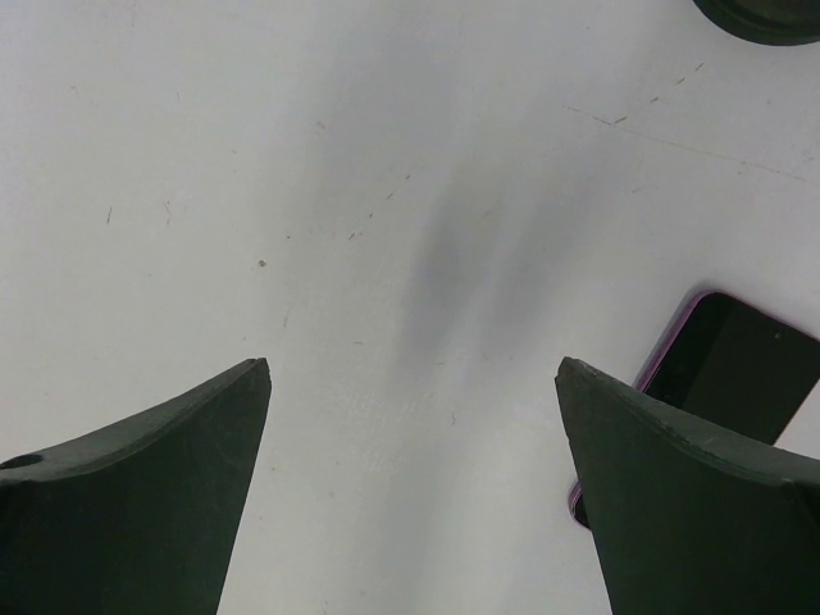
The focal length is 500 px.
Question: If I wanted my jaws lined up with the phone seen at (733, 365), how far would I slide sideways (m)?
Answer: 0.167 m to the right

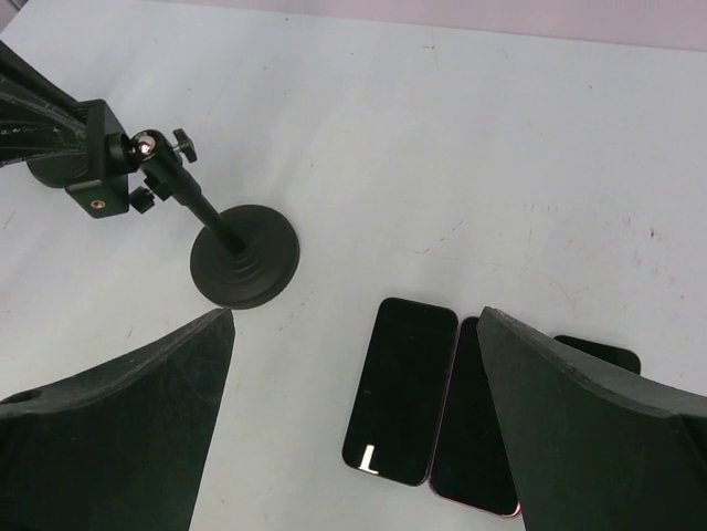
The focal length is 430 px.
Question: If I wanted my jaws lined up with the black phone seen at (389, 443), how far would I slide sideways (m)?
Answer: 0.026 m to the right

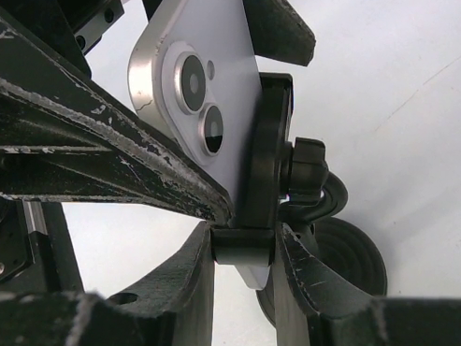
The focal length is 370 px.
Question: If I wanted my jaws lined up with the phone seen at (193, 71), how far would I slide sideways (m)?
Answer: 0.013 m to the left

